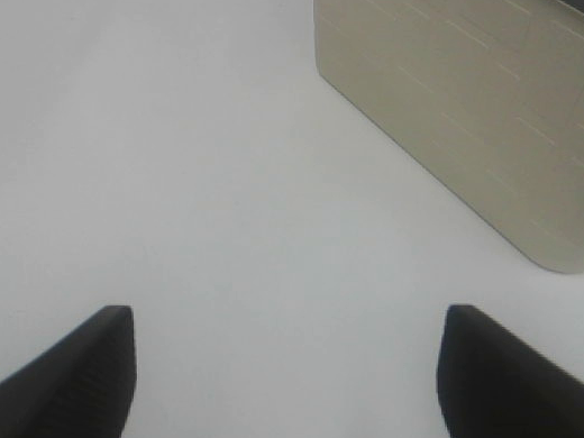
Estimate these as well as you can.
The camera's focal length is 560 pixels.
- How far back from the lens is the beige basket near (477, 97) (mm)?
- Maybe 372 mm.
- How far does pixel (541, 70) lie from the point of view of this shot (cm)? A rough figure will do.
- Somewhere near 32 cm.
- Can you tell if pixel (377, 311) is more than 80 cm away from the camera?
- No
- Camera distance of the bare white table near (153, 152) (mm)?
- Depth: 486 mm.
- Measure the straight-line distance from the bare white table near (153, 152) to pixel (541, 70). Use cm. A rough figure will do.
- Somewhere around 31 cm.
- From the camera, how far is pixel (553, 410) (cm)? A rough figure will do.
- That's 8 cm.
